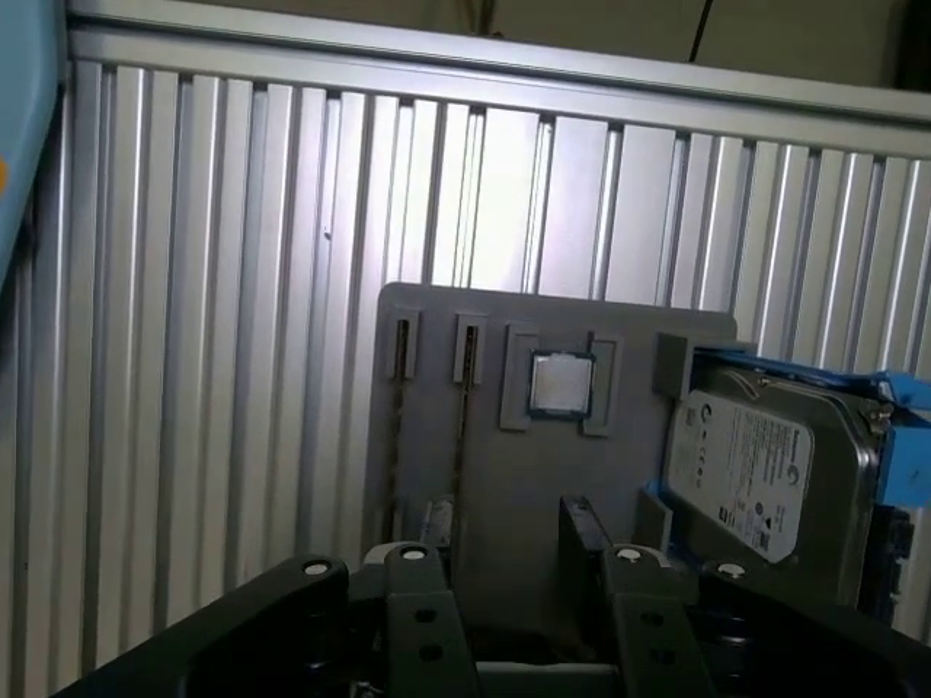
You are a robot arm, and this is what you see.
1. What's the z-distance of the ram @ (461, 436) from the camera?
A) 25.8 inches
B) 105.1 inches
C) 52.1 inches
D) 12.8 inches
D)
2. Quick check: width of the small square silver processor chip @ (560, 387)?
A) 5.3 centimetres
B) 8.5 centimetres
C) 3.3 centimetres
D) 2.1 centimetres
C)
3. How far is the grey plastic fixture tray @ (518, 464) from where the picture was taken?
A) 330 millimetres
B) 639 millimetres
A)
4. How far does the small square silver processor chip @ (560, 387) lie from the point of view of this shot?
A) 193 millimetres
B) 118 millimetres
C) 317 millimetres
C)
